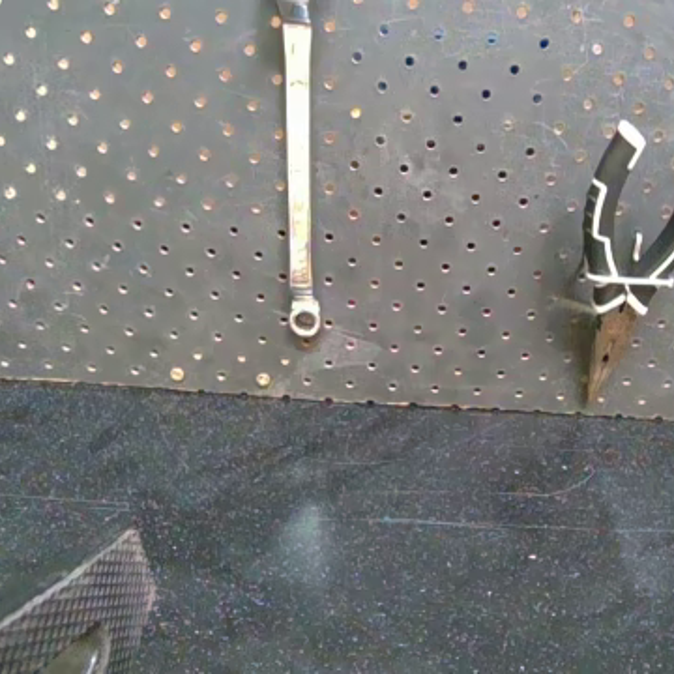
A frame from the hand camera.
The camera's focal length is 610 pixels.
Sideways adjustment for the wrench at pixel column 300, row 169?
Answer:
Left 8.1 centimetres
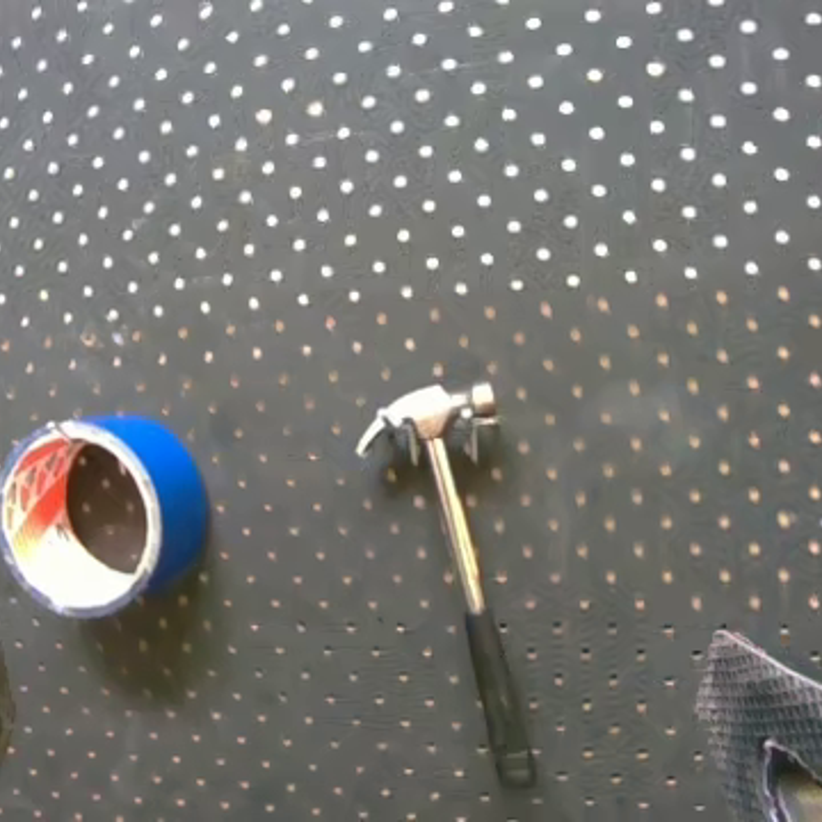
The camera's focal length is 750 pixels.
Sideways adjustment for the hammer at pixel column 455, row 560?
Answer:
Right 4.3 centimetres
